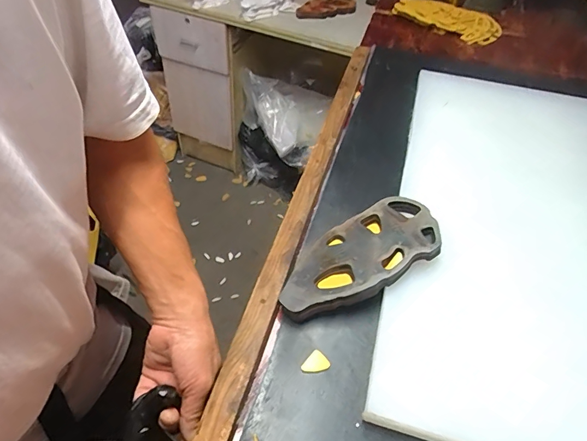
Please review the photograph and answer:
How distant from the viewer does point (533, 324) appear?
29.52 inches

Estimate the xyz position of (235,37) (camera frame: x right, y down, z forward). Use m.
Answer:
(-0.206, -0.645, 1.447)

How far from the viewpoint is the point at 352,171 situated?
2.226 feet

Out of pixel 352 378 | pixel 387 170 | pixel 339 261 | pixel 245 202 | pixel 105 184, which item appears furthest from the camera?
pixel 245 202

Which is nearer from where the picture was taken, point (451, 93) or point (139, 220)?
point (139, 220)

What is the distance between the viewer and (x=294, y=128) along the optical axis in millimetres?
1583

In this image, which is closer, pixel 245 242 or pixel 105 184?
pixel 105 184

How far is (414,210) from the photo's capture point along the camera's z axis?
55.9cm

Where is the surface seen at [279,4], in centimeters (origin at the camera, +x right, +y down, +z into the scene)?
(-4.8, -71.3, 135.5)

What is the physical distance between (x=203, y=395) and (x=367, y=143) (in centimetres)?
48.8

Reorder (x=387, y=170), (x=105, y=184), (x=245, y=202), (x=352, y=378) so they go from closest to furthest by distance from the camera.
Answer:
(x=105, y=184) → (x=352, y=378) → (x=387, y=170) → (x=245, y=202)

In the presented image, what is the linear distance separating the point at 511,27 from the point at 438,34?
17.7cm

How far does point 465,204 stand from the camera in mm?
924

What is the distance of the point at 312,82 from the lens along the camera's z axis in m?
1.743

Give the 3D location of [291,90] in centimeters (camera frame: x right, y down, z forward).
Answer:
(-0.7, -51.1, 160.6)

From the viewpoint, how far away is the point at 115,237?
40.8 cm

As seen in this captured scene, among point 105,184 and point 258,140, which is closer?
point 105,184

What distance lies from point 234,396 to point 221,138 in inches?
56.26

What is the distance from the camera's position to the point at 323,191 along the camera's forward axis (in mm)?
627

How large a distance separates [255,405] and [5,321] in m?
0.252

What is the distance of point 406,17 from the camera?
1.084 m

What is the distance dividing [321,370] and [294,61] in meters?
1.567

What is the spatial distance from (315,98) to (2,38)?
1388 mm
